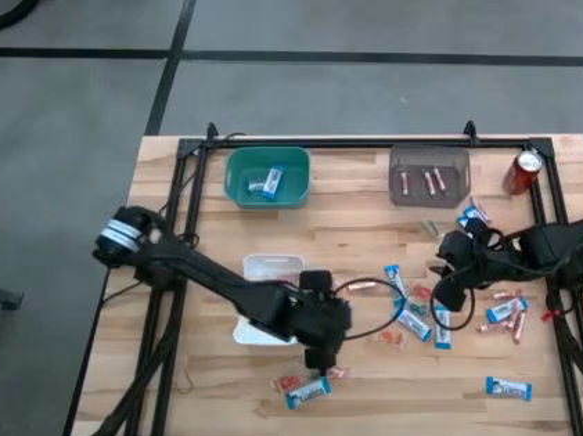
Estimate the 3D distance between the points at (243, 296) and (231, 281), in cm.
3.0
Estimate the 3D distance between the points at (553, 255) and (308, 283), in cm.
45.5
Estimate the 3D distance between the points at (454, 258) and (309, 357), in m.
0.340
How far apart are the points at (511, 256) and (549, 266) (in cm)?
5.9
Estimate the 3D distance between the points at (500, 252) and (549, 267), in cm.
8.2
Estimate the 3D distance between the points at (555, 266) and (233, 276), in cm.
51.3
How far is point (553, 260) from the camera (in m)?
0.693
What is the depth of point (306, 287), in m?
0.885
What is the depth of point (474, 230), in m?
0.862
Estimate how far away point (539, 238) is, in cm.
71.0
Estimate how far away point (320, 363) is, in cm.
83.8
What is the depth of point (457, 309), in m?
0.812
